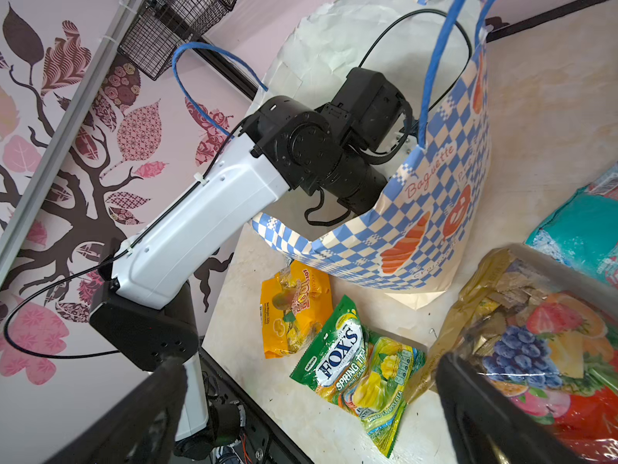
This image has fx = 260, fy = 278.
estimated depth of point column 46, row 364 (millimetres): 567
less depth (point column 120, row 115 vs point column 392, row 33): point column 392, row 33
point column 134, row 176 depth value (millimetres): 635
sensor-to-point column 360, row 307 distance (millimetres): 457
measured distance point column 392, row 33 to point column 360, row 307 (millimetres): 377
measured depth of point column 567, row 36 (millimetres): 365
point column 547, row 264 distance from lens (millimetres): 287
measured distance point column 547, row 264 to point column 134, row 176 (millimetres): 791
